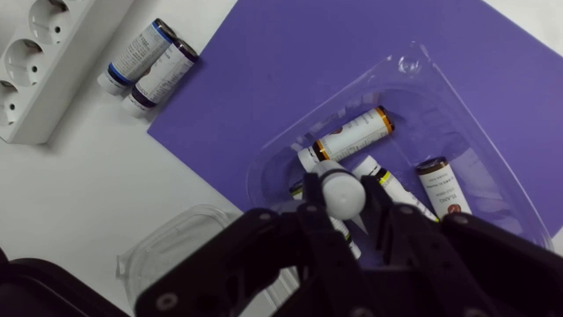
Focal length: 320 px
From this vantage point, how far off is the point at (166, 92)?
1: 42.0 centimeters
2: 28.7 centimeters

2

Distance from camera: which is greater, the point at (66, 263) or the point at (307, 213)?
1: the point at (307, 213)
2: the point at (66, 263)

2

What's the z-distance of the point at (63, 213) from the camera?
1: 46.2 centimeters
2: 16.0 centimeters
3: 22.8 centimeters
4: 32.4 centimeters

4

